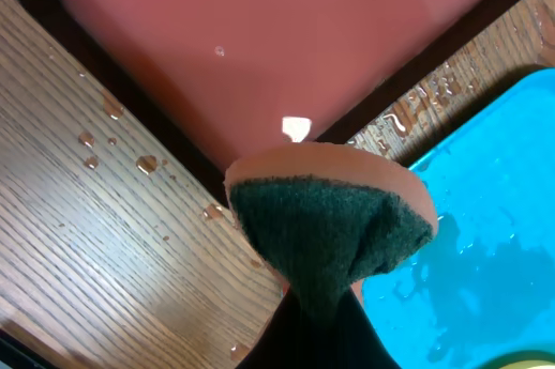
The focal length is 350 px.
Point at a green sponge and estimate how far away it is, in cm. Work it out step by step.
Pixel: (332, 230)
Endpoints: (270, 263), (362, 186)
Span in the image = √((362 - 270)² + (263 - 186)²) = 120 px
Physical span ≈ 2.7 cm
Distance = focal length × physical span / span in the image = 350 × 2.7 / 120 = 7.9 cm
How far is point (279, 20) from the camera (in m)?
0.226
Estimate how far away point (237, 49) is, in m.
0.226
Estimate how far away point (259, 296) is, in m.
0.288
